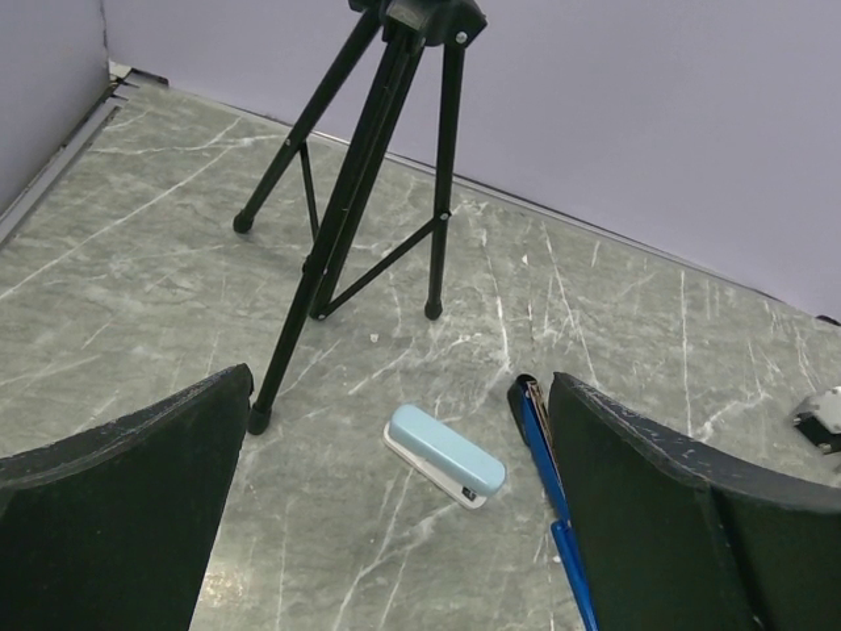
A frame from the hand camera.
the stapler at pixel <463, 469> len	10.0 centimetres.
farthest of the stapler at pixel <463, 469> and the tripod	The stapler.
